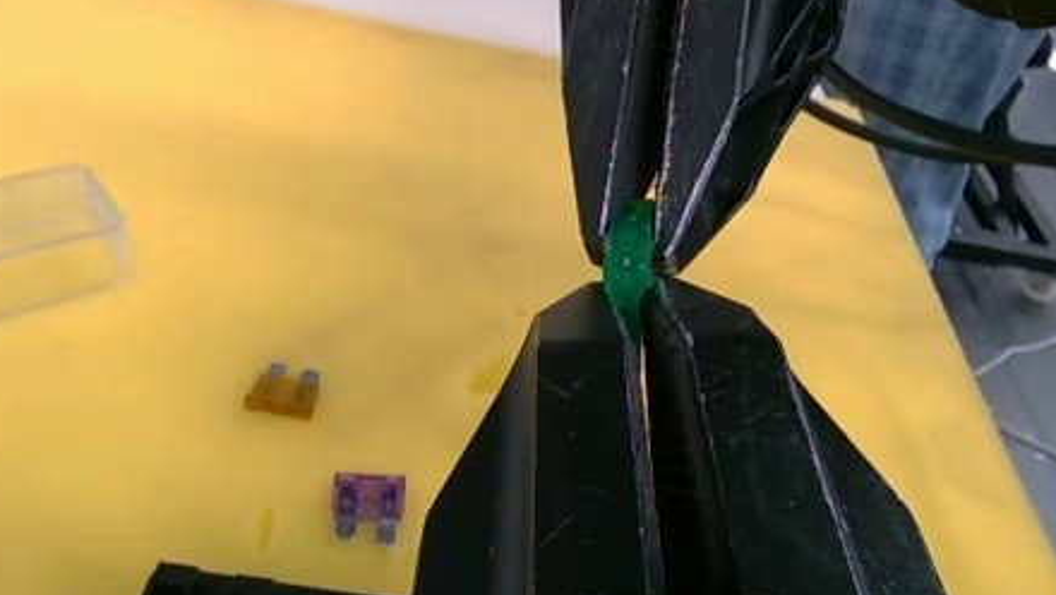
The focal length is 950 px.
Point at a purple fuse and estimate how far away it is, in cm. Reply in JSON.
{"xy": [361, 493], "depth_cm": 25.0}
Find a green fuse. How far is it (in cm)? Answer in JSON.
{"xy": [627, 241], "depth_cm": 9.3}
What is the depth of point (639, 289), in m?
0.09
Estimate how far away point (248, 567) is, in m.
0.24
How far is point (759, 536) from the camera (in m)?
0.06
